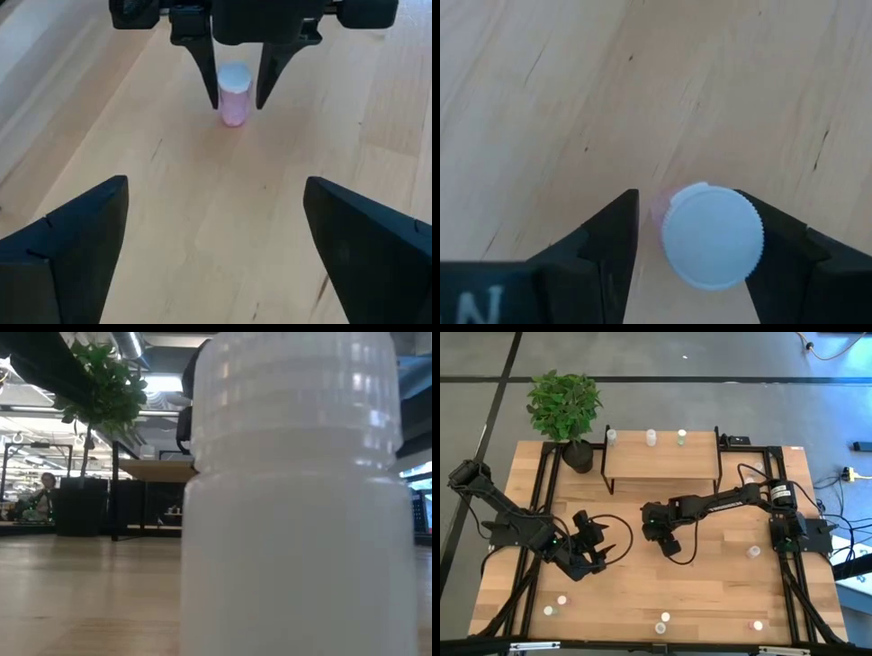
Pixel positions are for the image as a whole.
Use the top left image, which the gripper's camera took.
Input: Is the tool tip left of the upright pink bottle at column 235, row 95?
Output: Yes.
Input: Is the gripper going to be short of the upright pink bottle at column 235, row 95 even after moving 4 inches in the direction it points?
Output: Yes.
